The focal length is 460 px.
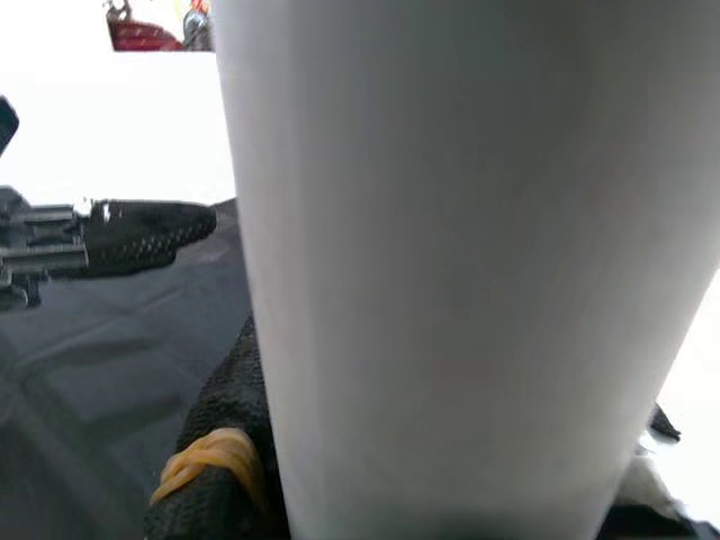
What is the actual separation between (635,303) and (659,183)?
0.013 meters

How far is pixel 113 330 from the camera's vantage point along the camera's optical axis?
1.132ft

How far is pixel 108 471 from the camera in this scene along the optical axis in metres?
0.232

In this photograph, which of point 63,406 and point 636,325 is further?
point 63,406

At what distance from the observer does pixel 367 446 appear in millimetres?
59

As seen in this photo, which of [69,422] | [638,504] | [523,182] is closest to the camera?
[523,182]

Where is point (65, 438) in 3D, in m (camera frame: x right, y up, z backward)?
(-0.166, -0.097, -0.253)

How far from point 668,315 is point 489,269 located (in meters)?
0.025

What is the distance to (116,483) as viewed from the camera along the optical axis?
0.742 ft

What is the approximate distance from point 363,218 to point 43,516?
254mm

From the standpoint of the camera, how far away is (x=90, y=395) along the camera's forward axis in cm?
28.4

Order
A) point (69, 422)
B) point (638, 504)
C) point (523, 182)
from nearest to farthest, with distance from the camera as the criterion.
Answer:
point (523, 182) < point (638, 504) < point (69, 422)

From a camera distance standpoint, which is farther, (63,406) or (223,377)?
(63,406)

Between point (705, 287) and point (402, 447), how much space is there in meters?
0.042

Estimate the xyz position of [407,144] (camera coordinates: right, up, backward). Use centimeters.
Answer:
(0.4, 1.2, -4.3)

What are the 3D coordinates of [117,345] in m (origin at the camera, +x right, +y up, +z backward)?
(-0.178, -0.059, -0.328)

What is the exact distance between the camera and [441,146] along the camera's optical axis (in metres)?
0.043

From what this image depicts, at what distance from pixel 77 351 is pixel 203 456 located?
323 mm

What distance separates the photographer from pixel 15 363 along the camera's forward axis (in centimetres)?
31.3

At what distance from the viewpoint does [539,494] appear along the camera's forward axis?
0.200ft

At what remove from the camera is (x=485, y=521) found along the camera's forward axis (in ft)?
0.205

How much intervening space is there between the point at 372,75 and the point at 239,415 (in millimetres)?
48
